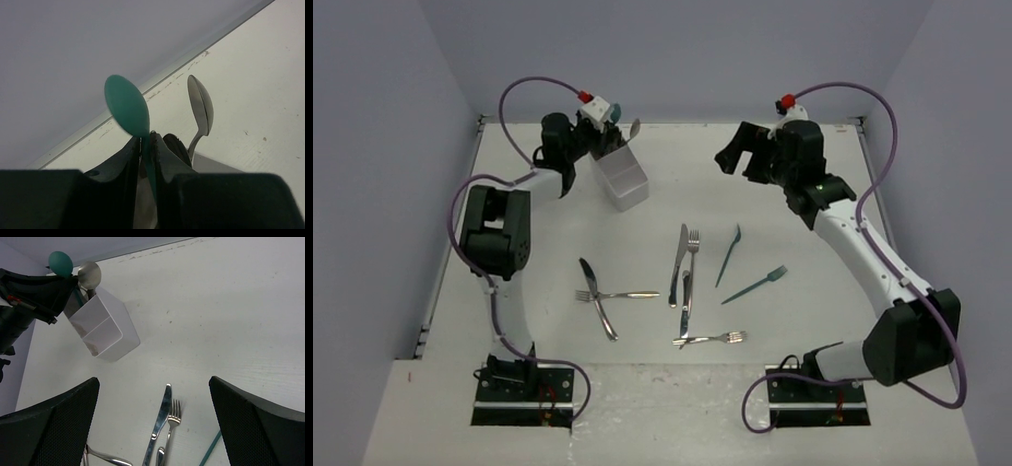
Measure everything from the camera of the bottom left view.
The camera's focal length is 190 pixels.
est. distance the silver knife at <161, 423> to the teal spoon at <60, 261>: 0.371m
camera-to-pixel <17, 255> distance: 0.684m
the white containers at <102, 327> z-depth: 0.416m
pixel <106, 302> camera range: 0.409m
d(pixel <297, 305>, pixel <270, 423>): 0.337m
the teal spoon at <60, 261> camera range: 0.343m
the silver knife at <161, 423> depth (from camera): 0.393m
